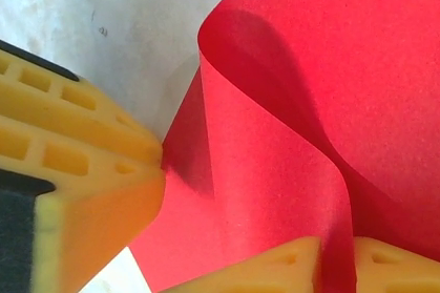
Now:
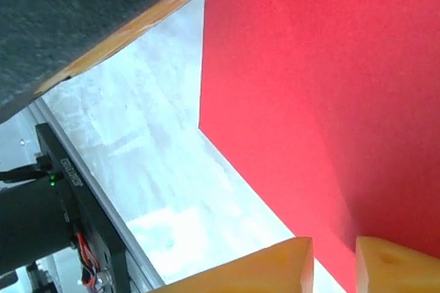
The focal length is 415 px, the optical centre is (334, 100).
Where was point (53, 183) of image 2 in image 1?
out of view
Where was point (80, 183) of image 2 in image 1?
out of view
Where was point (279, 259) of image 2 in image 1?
on the gripper
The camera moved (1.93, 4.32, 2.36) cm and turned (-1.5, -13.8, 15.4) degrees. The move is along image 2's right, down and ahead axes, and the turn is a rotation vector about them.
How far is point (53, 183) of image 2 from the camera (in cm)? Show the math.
Same point in image 1: out of view, so can't triangulate
Depth ≈ 32.5 cm
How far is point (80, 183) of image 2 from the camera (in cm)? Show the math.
Same point in image 1: out of view, so can't triangulate
Depth ≈ 32.1 cm
